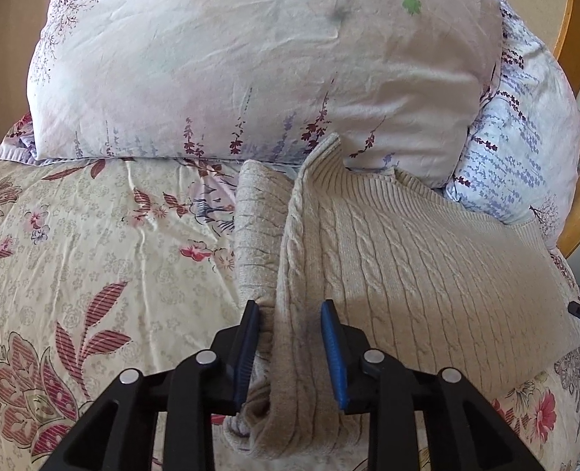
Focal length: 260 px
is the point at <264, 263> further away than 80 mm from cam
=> yes
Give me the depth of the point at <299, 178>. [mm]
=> 183
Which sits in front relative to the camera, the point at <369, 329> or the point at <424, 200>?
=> point at <369, 329>
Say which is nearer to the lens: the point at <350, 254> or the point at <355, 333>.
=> point at <355, 333>
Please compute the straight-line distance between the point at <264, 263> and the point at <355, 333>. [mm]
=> 65
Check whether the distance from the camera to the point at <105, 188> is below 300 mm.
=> yes
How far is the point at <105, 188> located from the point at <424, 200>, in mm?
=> 311
